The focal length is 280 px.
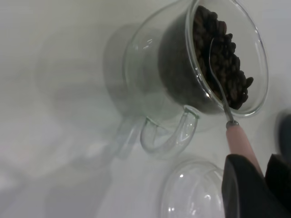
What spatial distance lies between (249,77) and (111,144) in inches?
4.68

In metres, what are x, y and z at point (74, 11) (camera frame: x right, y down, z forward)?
(-0.057, -0.077, 0.215)

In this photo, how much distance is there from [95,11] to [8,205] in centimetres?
15.5

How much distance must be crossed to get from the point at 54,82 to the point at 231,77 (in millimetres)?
127

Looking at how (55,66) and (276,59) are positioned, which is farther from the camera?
(276,59)

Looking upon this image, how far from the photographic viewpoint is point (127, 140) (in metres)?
0.220

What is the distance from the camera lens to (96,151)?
0.660ft

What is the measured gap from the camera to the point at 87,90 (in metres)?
0.207

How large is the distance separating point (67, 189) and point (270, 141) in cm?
26.8

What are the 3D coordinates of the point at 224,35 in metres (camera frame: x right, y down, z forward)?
(0.059, -0.060, 0.218)

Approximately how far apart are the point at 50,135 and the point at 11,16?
0.082 meters

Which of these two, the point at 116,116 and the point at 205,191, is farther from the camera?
the point at 205,191

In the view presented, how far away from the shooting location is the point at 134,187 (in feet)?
0.706

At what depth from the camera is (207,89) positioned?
169 millimetres

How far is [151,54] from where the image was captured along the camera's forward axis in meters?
0.256

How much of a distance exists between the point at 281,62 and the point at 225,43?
247 millimetres

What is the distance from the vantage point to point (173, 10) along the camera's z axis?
0.288m

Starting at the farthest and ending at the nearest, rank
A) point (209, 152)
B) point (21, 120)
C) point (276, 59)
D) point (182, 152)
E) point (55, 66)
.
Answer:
1. point (276, 59)
2. point (209, 152)
3. point (182, 152)
4. point (55, 66)
5. point (21, 120)

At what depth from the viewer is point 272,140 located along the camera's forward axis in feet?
1.175

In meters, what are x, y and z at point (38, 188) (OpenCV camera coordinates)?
(-0.067, 0.047, 0.172)

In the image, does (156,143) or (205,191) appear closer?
(156,143)

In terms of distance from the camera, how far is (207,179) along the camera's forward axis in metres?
0.266

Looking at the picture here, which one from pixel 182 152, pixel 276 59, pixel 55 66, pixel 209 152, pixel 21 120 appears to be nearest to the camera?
pixel 21 120
